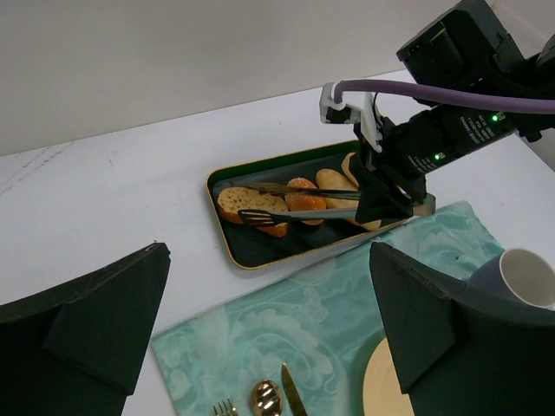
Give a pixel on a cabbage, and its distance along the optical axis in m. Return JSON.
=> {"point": null, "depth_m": null}
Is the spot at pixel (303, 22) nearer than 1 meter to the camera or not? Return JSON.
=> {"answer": true}
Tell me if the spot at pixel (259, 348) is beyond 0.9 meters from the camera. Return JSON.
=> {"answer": false}
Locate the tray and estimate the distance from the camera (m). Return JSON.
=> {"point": [232, 256], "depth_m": 0.489}
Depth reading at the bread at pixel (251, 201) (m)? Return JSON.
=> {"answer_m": 0.521}
